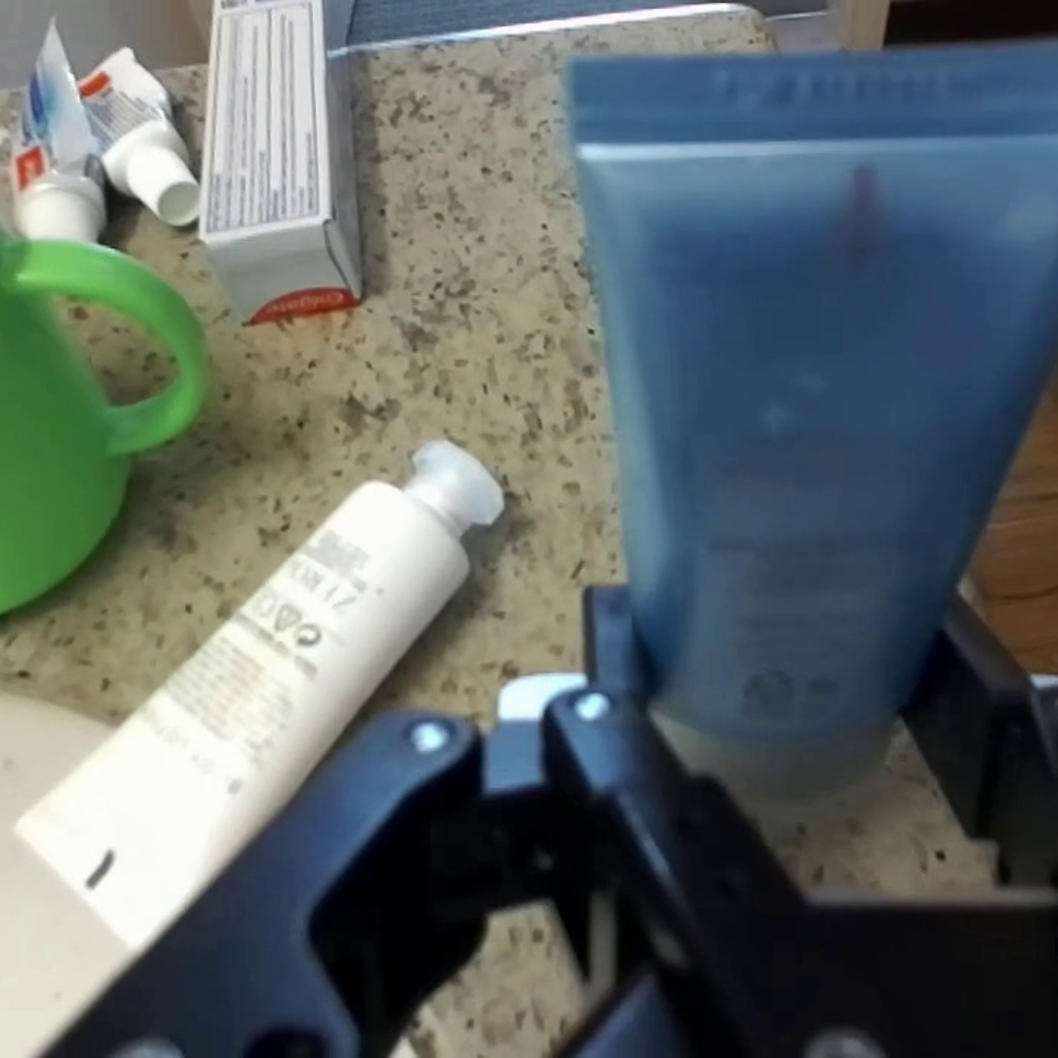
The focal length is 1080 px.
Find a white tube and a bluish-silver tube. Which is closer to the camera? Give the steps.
White tube: at (153, 813), depth ~ 19.8 cm
Bluish-silver tube: at (851, 207), depth ~ 9.2 cm
Depths: 9.2 < 19.8
Closer: bluish-silver tube
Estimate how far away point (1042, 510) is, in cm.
130.6
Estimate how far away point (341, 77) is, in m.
0.349
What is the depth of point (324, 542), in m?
0.217
